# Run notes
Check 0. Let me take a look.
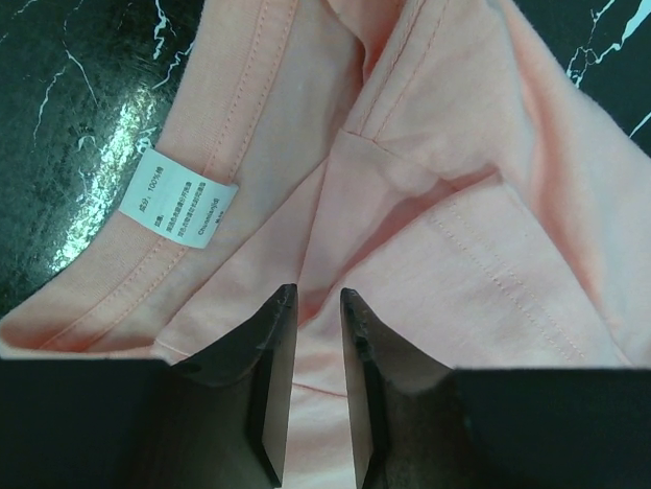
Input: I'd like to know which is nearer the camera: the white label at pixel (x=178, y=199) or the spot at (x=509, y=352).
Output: The nearer one is the white label at pixel (x=178, y=199).
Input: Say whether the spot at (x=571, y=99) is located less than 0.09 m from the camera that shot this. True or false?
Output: false
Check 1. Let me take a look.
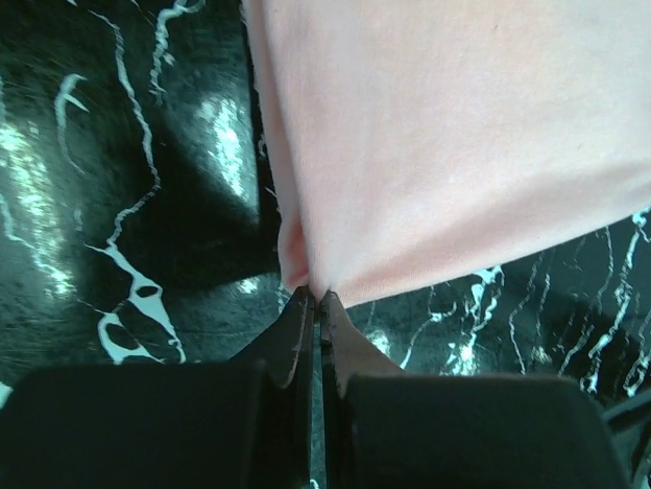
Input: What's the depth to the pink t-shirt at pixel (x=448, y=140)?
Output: The camera is 0.162 m from the pink t-shirt at pixel (x=448, y=140).
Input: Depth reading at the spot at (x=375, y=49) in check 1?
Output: The depth is 0.141 m.
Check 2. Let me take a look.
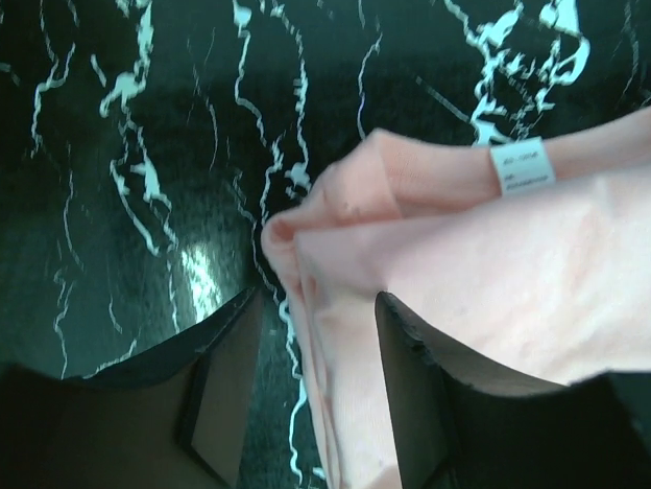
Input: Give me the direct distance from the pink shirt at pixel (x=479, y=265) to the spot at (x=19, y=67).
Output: About 0.201 m.
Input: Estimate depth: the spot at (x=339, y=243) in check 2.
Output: The depth is 0.154 m.
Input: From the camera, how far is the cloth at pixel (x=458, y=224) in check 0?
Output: The depth is 0.148 m.
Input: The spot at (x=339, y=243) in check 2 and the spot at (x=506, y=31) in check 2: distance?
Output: ~0.124 m
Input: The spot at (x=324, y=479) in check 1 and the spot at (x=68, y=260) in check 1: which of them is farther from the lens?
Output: The spot at (x=324, y=479) in check 1, by depth.
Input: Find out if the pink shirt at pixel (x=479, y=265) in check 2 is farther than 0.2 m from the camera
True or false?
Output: false
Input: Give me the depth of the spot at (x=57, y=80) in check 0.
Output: The spot at (x=57, y=80) in check 0 sits about 0.129 m away.
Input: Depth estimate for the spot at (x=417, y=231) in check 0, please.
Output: The spot at (x=417, y=231) in check 0 sits about 0.148 m away.
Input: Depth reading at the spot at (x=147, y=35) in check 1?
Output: It's 0.117 m away.
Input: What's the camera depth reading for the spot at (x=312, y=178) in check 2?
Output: Roughly 0.184 m.
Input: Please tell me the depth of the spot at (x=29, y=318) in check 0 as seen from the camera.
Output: Its depth is about 0.144 m.
